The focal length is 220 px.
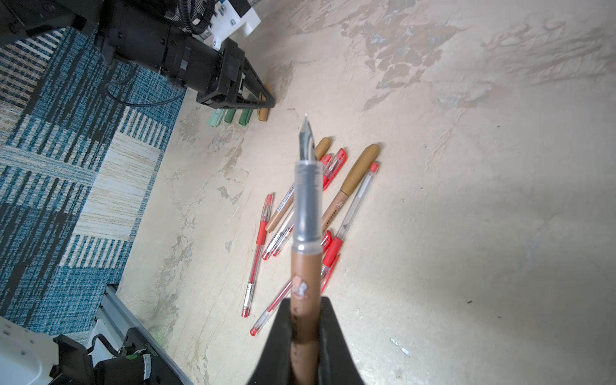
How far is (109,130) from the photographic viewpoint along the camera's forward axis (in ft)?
1.816

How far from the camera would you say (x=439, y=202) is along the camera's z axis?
192mm

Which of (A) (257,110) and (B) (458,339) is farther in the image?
(A) (257,110)

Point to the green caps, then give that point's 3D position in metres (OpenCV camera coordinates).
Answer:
(230, 116), at (-0.147, -0.136, 0.429)

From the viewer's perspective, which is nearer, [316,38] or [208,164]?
[316,38]

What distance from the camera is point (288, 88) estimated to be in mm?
359

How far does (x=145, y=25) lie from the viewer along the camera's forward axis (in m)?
0.233

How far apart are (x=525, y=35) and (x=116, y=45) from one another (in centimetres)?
39.3

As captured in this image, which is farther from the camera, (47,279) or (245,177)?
(47,279)

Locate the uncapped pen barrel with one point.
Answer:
(307, 214)

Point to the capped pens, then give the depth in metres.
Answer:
(360, 167), 0.231 metres

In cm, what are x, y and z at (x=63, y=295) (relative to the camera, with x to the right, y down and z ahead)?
(-55.8, 22.8, 50.2)

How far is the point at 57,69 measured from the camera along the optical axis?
47.9 centimetres

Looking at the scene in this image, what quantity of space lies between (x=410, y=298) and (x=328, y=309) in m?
0.134

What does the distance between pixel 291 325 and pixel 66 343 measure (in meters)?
0.408

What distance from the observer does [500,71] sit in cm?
19.3

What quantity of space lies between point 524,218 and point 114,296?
748mm

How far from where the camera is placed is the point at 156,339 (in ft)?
1.223

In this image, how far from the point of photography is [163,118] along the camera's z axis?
649mm

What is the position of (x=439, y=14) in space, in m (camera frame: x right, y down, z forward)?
(0.151, -0.184, 0.243)
